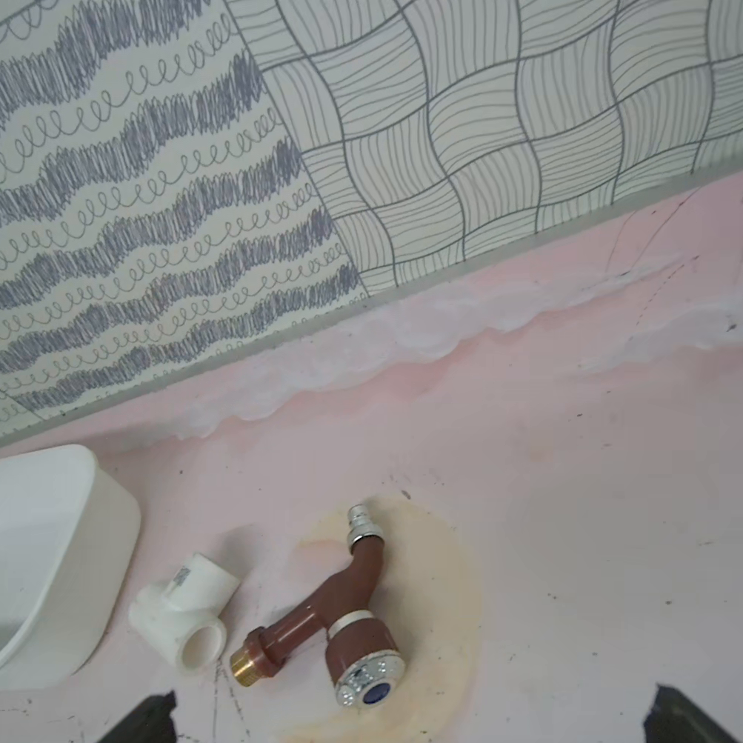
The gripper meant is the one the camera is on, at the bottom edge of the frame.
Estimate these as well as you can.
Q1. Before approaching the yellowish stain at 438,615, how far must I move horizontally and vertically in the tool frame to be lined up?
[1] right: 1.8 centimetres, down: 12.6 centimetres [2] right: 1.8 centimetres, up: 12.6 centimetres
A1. 1

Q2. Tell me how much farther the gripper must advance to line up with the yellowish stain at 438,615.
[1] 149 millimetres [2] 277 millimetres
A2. 1

